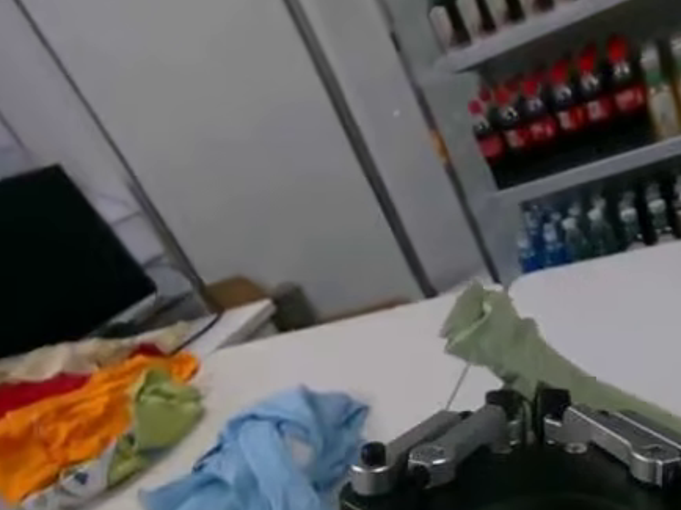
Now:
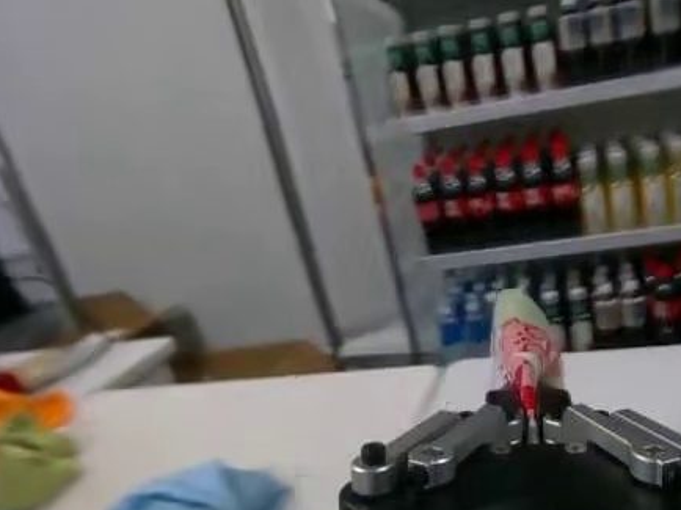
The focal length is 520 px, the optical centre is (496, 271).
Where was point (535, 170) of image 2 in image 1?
[595, 81]
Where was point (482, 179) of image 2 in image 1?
[540, 102]
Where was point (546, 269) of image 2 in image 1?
[623, 186]
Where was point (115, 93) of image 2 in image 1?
[198, 93]
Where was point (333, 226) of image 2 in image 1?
[409, 183]
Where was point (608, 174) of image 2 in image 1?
[674, 70]
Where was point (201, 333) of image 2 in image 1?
[311, 303]
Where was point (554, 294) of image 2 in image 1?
[633, 210]
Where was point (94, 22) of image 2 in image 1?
[168, 30]
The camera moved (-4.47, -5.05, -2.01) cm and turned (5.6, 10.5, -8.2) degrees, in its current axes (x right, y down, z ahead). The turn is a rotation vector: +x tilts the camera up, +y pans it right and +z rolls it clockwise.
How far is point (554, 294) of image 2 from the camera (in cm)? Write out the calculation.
Match in image 1: (633, 210)
Lens distortion: small
Corrected for the turn = (633, 210) rotated by (-5.6, -10.5, 8.2) degrees = (538, 275)
Parallax in y = 275 − 294 = -19 px
Pixels from centre = 275 − 271 = 4 px
Depth = (focal length × move down − pixels from centre × move ahead) ÷ parallax = (520 × (-5.05) − 4 × (-2.01)) ÷ (-19) = (-2626 − (-8.04)) ÷ (-19) = -2617.96 ÷ (-19) = 137.8 cm
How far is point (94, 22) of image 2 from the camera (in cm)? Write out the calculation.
Match in image 1: (168, 30)
Lens distortion: small
Corrected for the turn = (168, 30) rotated by (-5.6, -10.5, 8.2) degrees = (77, 6)
Parallax in x = 77 − 94 = -17 px
Pixels from centre = 77 − 496 = -419 px
Depth = (focal length × move right − pixels from centre × move ahead) ÷ parallax = (520 × (-4.47) − (-419) × (-2.01)) ÷ (-17) = (-2324.4 − 842.19) ÷ (-17) = -3166.59 ÷ (-17) = 186.3 cm
